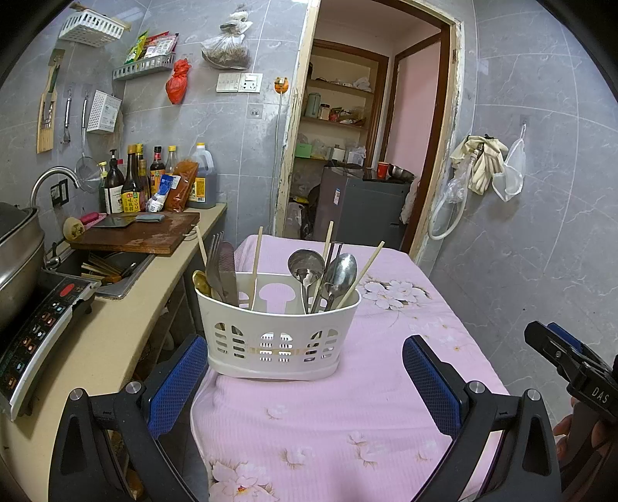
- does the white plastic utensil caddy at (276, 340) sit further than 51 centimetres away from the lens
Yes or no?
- no
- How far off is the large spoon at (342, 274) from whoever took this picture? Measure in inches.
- about 11.5 inches
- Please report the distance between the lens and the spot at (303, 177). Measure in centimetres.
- about 204.4 centimetres
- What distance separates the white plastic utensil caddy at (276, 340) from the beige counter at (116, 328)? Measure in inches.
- about 11.1 inches
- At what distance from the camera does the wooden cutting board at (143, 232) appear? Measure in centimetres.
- about 53.4 centimetres
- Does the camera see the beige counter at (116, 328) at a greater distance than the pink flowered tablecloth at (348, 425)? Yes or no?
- yes
